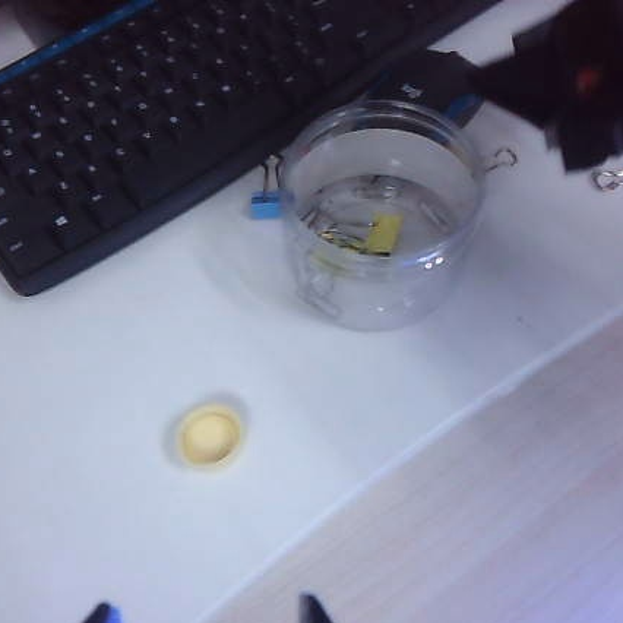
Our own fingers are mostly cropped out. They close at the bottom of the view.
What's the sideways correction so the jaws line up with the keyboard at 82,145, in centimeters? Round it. 11 to the left
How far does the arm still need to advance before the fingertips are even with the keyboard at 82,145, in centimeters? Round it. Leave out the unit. 34
